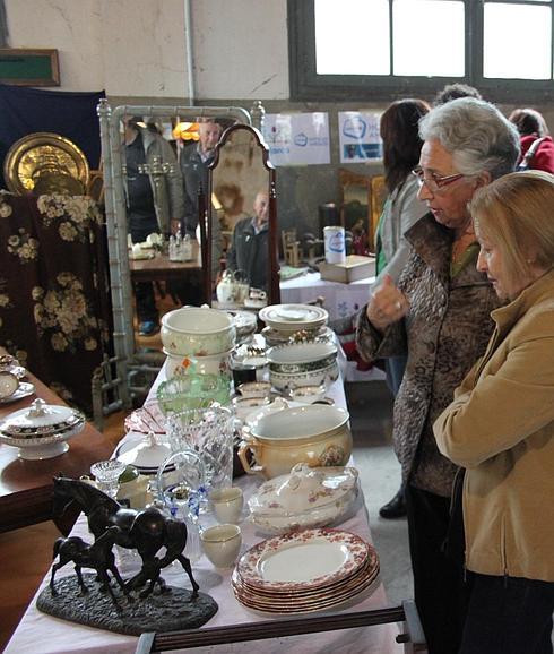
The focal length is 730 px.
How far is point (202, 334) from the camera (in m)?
1.954
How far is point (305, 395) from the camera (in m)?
1.966
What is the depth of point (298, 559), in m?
1.169
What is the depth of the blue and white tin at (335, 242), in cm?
381.4
